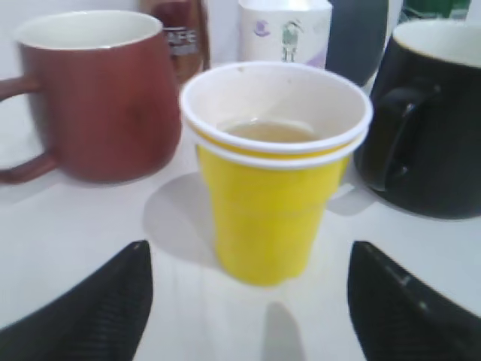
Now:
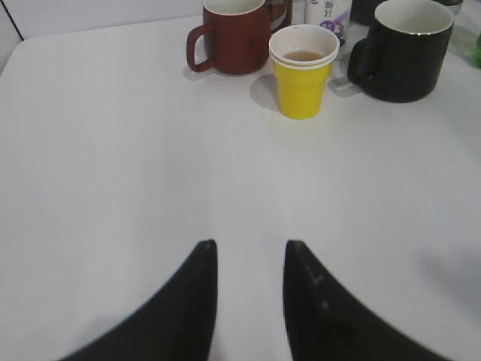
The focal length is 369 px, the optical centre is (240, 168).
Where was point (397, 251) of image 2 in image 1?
out of view
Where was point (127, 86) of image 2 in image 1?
out of view
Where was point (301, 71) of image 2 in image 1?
[288, 172]
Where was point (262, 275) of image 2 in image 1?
out of view
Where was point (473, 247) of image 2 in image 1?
out of view
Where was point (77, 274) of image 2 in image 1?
out of view
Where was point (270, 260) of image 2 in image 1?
out of view
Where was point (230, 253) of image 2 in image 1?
out of view
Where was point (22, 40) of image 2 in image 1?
out of view
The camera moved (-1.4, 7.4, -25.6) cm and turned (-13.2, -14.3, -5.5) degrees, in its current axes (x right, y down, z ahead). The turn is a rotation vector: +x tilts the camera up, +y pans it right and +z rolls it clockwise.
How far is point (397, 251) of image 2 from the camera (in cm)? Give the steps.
In image 1: out of view, so can't triangulate
Depth ≈ 30.6 cm
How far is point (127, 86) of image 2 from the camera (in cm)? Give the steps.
In image 1: out of view, so can't triangulate
Depth ≈ 49.1 cm
